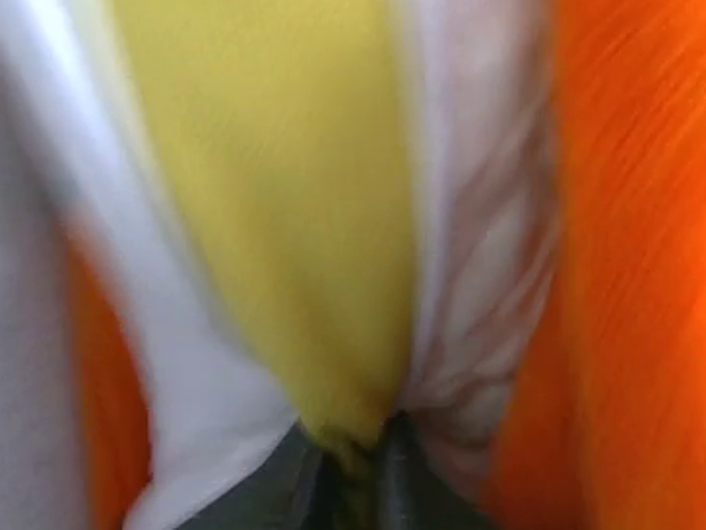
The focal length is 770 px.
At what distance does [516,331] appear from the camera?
13.1 centimetres

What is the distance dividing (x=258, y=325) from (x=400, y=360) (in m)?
0.026

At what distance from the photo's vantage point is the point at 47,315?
0.554ft

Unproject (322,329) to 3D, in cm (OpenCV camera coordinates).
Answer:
(-0.5, 1.1, 12.7)

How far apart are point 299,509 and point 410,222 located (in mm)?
54

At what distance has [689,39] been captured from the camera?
10.9 cm

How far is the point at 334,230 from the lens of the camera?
0.124 meters

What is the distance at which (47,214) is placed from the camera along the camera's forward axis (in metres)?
0.167

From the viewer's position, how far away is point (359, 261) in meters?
0.126

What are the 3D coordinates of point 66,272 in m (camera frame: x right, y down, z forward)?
(-0.064, 0.002, 0.174)

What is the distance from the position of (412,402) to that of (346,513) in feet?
0.077

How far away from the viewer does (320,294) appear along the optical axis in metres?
0.126

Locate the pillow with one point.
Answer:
[278,150]

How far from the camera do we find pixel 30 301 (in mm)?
164
